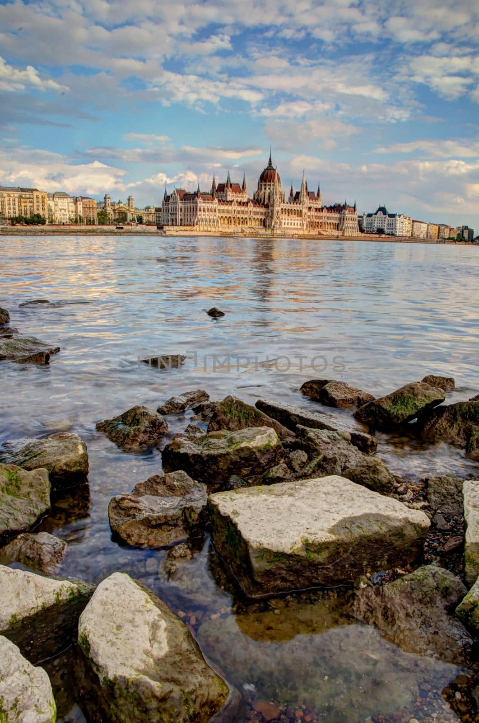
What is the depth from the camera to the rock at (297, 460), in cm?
465.6
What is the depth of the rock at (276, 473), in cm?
441.4
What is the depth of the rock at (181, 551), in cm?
348.6
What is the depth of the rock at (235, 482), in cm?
435.9
